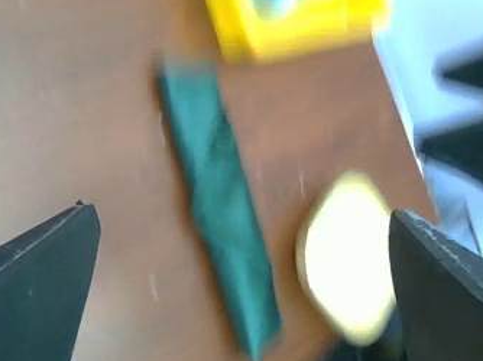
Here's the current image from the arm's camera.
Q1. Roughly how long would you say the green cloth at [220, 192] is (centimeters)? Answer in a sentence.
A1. The span of the green cloth at [220, 192] along its longest direction is 28.0 centimeters.

